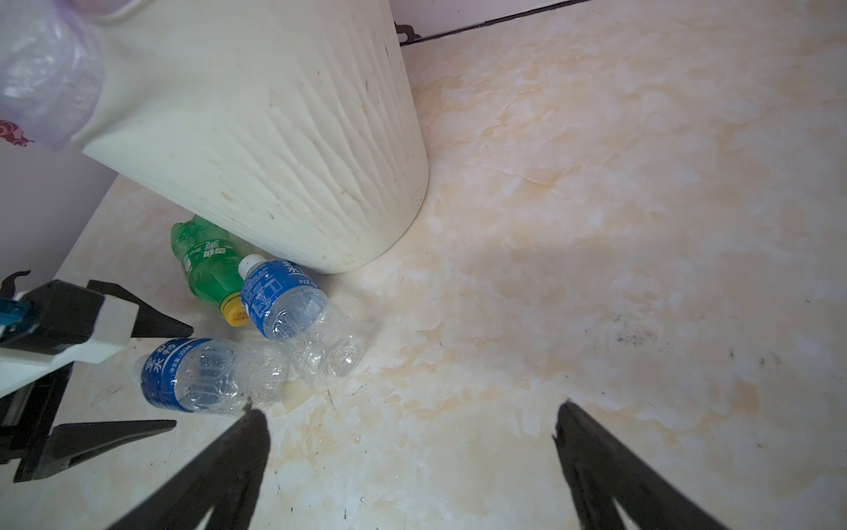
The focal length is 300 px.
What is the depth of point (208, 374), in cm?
26.3
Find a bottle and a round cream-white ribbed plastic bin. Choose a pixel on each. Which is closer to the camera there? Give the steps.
Bottle: pixel (289, 308), depth ≈ 25.5 cm
Round cream-white ribbed plastic bin: pixel (254, 113), depth ≈ 15.6 cm
Depths: 15.6 < 25.5
Closer: round cream-white ribbed plastic bin
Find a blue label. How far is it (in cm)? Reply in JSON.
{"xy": [163, 361], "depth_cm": 27.6}
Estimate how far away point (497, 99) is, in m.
0.366
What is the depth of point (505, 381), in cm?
23.8
